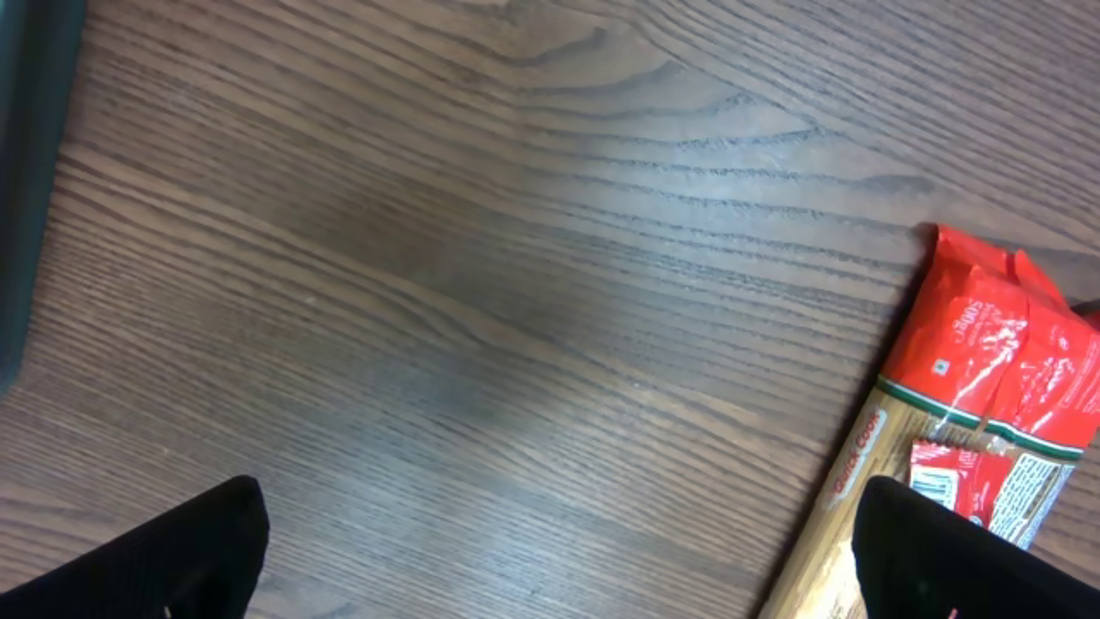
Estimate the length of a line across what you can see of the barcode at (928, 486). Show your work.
Actual size ≈ 1.7 cm
Endpoints: (910, 484), (956, 490)
Size in pixels = √((956 - 910)² + (490 - 484)²) = 46 px
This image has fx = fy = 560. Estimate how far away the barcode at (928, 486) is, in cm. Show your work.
Depth = focal length · actual size / size in pixels = 560 · 1.7 / 46 = 20.7 cm
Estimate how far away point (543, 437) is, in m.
0.252
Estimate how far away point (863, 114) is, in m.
0.221
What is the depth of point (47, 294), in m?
0.238
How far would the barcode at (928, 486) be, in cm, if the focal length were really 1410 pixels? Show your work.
Depth = focal length · actual size / size in pixels = 1410 · 1.7 / 46 = 52.1 cm
